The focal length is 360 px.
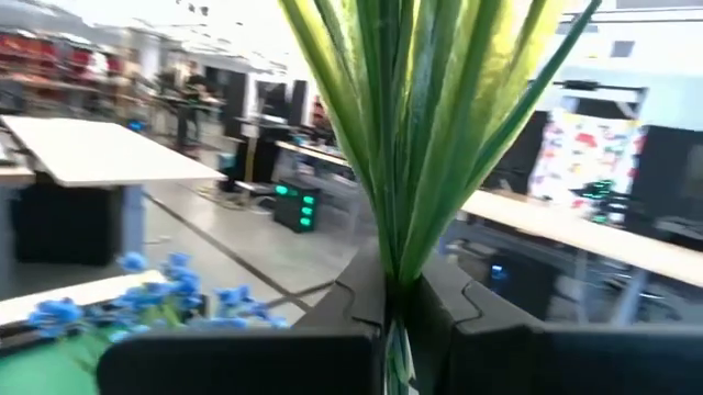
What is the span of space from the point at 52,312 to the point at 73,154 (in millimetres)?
1970

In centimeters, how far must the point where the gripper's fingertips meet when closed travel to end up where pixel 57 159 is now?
215.7

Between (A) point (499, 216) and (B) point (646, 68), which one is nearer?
(A) point (499, 216)

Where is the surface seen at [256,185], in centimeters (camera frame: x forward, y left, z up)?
(416.7, 109.0, 9.8)

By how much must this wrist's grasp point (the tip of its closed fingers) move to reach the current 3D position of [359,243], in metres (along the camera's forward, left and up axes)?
(3.521, -0.091, -0.477)

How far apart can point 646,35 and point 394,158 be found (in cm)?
445.5

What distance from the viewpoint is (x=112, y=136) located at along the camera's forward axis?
8.111 feet

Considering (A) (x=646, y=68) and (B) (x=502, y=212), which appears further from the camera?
(A) (x=646, y=68)

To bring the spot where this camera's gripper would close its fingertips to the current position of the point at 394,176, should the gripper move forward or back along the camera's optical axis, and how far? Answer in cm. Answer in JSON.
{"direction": "back", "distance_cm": 2.7}

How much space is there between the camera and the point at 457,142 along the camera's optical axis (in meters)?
0.08

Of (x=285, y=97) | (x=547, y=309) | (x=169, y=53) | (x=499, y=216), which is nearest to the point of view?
(x=499, y=216)

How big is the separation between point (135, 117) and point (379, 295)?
542.6 cm

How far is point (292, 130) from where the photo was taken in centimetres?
404.7

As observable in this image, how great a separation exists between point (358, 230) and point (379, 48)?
11.781 ft

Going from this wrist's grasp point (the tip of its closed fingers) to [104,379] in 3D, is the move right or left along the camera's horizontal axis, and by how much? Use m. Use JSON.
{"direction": "left", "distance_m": 0.035}

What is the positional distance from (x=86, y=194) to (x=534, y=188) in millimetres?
3344

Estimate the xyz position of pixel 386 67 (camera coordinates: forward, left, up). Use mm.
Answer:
(78, -8, 28)

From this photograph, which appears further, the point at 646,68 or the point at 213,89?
the point at 213,89

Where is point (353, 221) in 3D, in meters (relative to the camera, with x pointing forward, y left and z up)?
(3.533, -0.033, -0.264)

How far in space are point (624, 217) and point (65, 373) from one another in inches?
124.22

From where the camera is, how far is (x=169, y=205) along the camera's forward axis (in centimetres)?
367.6

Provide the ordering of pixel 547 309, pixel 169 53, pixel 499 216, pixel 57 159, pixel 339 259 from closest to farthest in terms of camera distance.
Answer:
pixel 57 159 → pixel 499 216 → pixel 547 309 → pixel 339 259 → pixel 169 53

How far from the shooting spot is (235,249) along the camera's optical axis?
2984 mm

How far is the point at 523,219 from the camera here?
2.15m

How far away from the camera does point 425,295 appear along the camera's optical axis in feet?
0.24

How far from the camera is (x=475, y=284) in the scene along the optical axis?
7.2 centimetres

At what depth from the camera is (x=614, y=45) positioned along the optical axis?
3.40m
